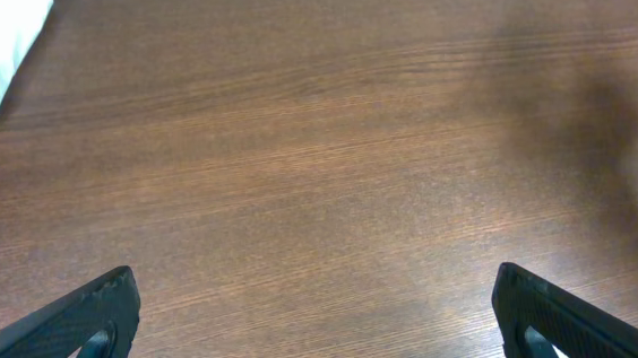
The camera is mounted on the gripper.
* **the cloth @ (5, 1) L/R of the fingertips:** left
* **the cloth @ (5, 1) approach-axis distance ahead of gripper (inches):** 11.3
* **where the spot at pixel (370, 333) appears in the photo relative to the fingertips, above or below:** below
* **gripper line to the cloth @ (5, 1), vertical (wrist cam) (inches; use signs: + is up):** 2.1
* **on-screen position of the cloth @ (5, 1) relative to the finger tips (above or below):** above
